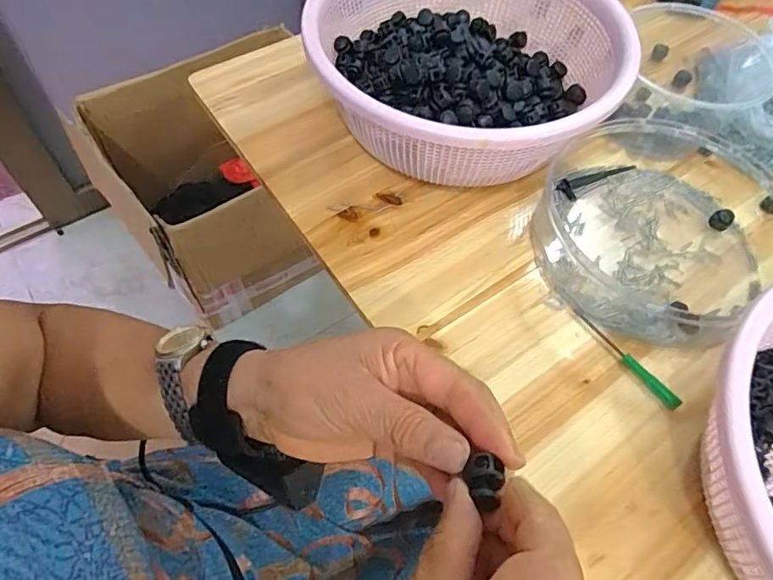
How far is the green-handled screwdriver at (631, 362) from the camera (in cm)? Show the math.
Edges: (574, 310), (677, 407)
True size parallel to the image plane ~ 10.7 cm
Apparent size = sqrt((677 - 574)**2 + (407 - 310)**2) = 141 px
Focal length ~ 530 px
Distance = focal length * true size / apparent size = 530 * 10.7 / 141 = 40.2 cm
